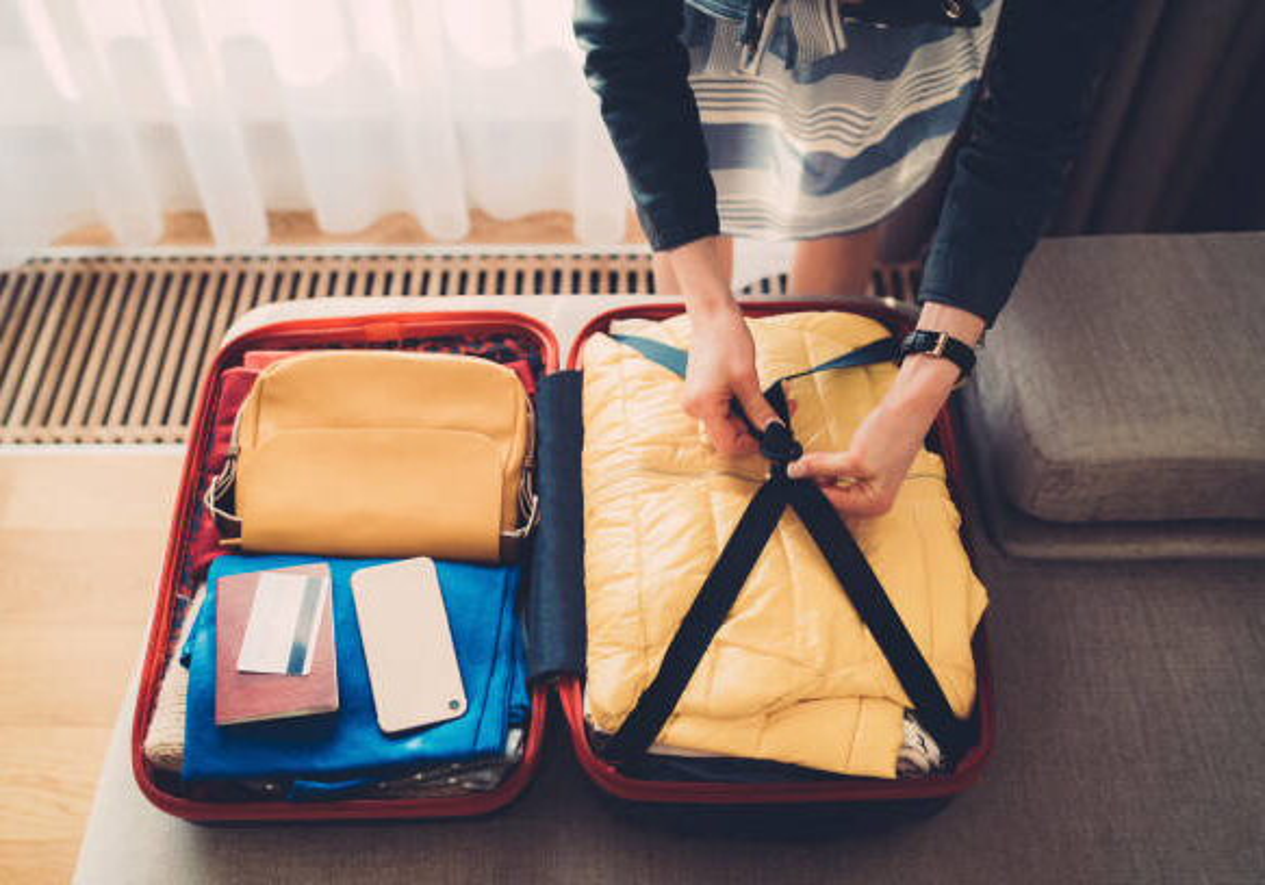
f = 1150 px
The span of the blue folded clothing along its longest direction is 279 mm.
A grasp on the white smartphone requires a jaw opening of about 73 mm.
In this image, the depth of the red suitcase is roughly 980 mm.
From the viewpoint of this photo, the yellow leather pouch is 1056 mm away.
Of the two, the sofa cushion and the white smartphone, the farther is the sofa cushion.
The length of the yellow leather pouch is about 280 mm.
